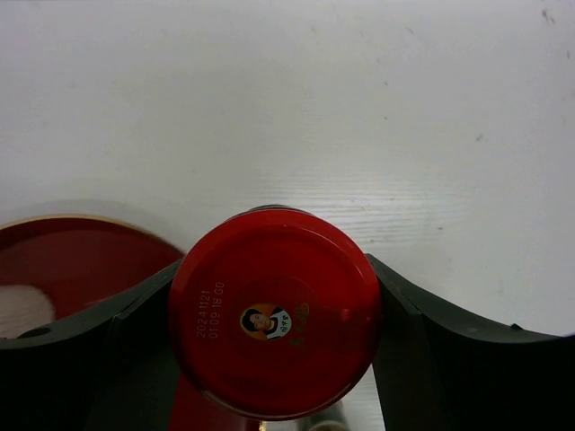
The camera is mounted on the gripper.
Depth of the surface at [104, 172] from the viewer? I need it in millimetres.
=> 305 mm or so.
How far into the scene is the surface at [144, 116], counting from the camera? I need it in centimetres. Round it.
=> Looks like 31 cm.
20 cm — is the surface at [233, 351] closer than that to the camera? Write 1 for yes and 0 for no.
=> 1
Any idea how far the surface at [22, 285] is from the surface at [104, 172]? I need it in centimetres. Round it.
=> It's about 11 cm.
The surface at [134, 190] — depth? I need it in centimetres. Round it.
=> About 30 cm.
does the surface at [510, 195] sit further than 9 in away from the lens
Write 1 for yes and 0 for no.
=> 1
